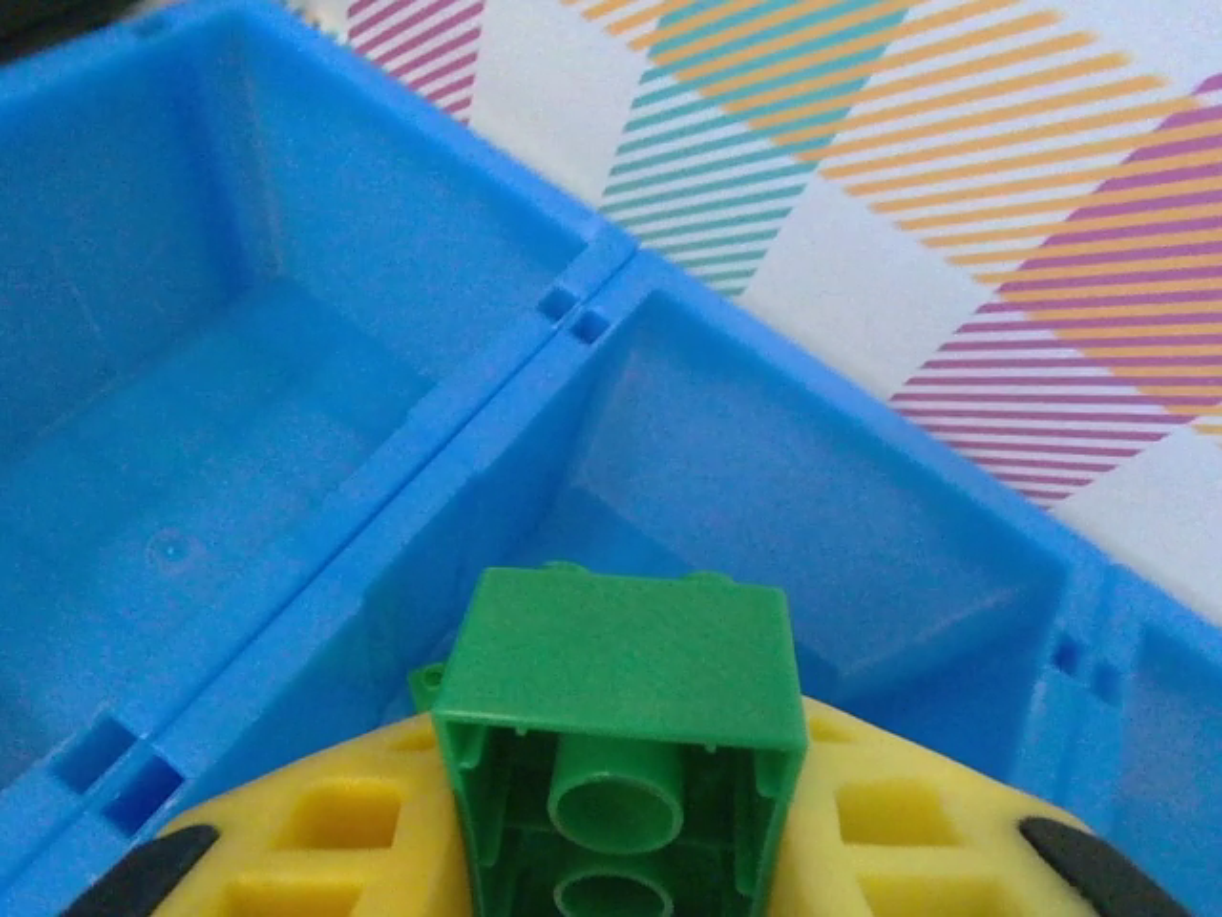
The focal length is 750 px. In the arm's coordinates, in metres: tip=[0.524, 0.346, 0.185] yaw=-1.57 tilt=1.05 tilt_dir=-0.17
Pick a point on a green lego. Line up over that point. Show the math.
Green lego: at (617, 715)
Where the gripper would land: (614, 744)
Gap right in the image ≈ -0.009 m
Gap up in the image ≈ -0.005 m, ignoring height (the point only appears above the landing spot because of the viewpoint)
Image right, in the arm's axes = (cos(yaw), sin(yaw)) = (cos(-1.57), sin(-1.57)) = (0.001, -1.000)
Image up, in the arm's axes = (-sin(yaw), cos(yaw)) = (1.000, 0.001)
Move = gap right × image right + gap up × image up = -0.009 × (0.001, -1.000) + (-0.005) × (1.000, 0.001) = (-0.005, 0.009) m
Goal = tip + move = (0.524, 0.346) + (-0.005, 0.009) = (0.519, 0.355) m
Length of the move = √((-0.005)² + 0.009²) = 0.010 m
Lined up already (within 0.02 m)? 0.010 < 0.02, so yes
